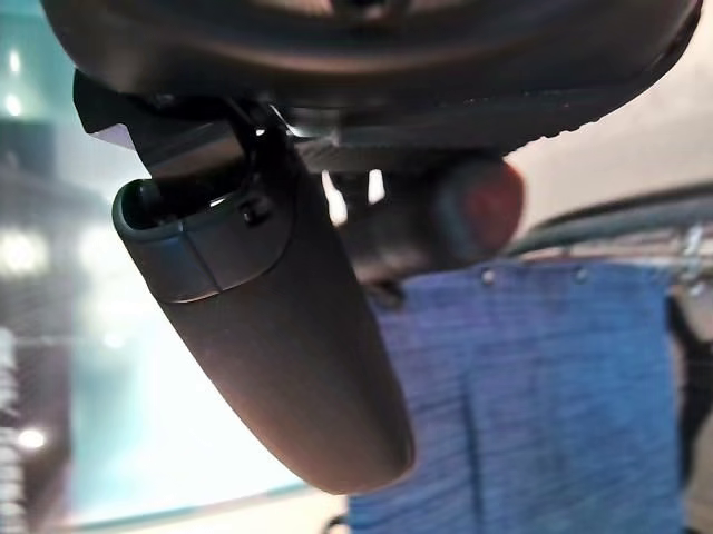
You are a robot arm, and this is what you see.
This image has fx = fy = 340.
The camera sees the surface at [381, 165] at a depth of 8.6 cm.
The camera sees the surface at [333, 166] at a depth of 8.9 cm.
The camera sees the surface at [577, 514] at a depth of 28.2 cm.
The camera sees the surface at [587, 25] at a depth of 4.3 cm.
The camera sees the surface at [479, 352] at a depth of 27.3 cm.
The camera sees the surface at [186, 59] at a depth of 4.1 cm.
